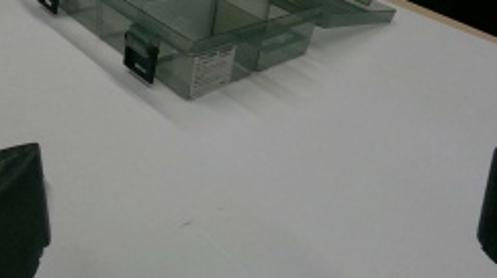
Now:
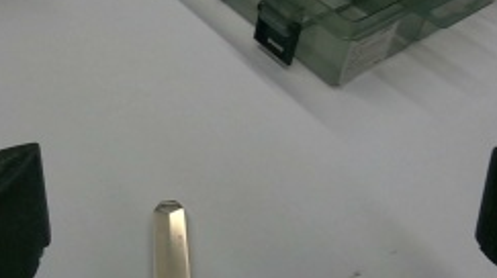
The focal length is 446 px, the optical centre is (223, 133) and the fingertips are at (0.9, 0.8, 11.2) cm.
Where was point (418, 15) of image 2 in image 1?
[250, 44]
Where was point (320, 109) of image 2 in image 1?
[174, 114]
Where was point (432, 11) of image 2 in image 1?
[261, 42]
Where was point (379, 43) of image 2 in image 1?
[221, 65]
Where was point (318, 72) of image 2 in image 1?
[175, 89]
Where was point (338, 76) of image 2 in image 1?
[188, 89]
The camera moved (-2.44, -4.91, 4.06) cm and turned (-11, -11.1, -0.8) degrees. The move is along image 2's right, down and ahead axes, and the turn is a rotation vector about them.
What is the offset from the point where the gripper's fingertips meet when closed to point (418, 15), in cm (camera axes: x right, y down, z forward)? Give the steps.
In image 1: (250, 44)
Lens distortion: small
Corrected for the turn = (250, 44) rotated by (11, 11.1, 0.8) degrees = (346, -54)
Shift in x = 346 - 418 = -72 px
Pixels from centre = 346 - 223 = 123 px
Depth = (focal length * move right - pixels from centre * move ahead) / shift = (446 * (-2.44) - 123 * 4.06) / (-72) = (-1088.24 - 499.38) / (-72) = -1587.62 / (-72) = 22.1 cm
Right of the camera = (x - centre x) * depth / focal length = (418 - 223) * 22.1 / 446 = 9.7 cm
Down from the camera = (y - centre y) * depth / focal length = (15 - 133) * 22.1 / 446 = -5.8 cm
Offset = (right, down, depth) - fingertips = (9.7, -5.8, 22.1) - (0.9, 0.8, 11.2) = (8.8, -6.6, 10.9) cm
Is that point where the fingertips would close? no
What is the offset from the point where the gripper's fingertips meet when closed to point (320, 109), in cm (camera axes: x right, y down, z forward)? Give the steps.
In image 1: (174, 114)
Lens distortion: small
Corrected for the turn = (174, 114) rotated by (11, 11.1, 0.8) degrees = (262, 26)
Shift in y = 26 - 109 = -83 px
Pixels from centre = 26 - 133 = -107 px
Depth = (focal length * move down - pixels from centre * move ahead) / shift = (446 * (-4.91) - (-107) * 4.06) / (-83) = (-2189.86 - (-434.42)) / (-83) = -1755.44 / (-83) = 21.1 cm
Right of the camera = (x - centre x) * depth / focal length = (320 - 223) * 21.1 / 446 = 4.6 cm
Down from the camera = (y - centre y) * depth / focal length = (109 - 133) * 21.1 / 446 = -1.1 cm
Offset = (right, down, depth) - fingertips = (4.6, -1.1, 21.1) - (0.9, 0.8, 11.2) = (3.7, -1.9, 9.9) cm
Is that point where the fingertips would close? no
